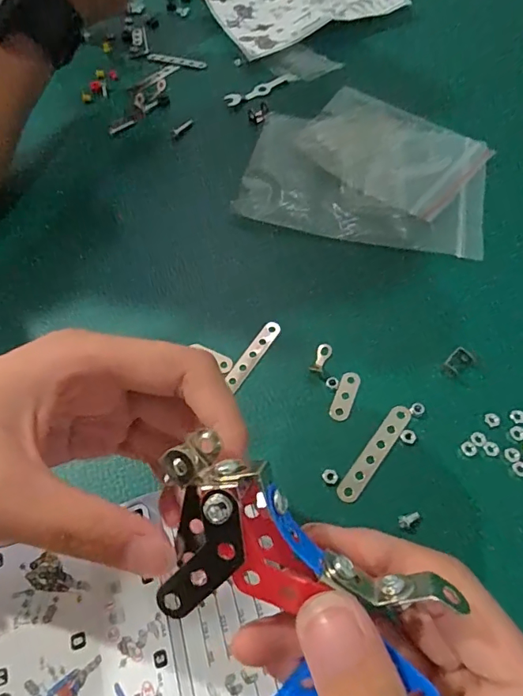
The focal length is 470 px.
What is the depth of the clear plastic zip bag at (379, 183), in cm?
33.1
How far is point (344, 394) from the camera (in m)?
0.252
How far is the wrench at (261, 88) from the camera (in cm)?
40.0
